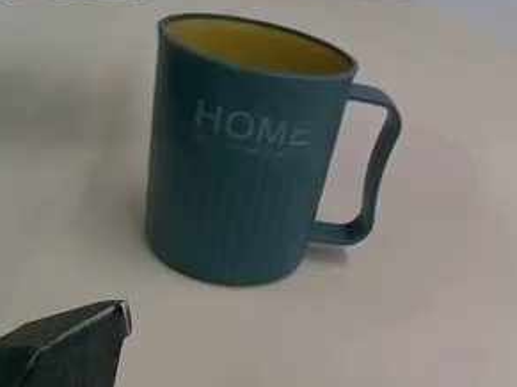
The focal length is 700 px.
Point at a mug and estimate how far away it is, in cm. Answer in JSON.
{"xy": [253, 93], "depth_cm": 23.7}
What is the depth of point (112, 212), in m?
0.305
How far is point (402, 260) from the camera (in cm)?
33.0
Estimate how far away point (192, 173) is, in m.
0.255
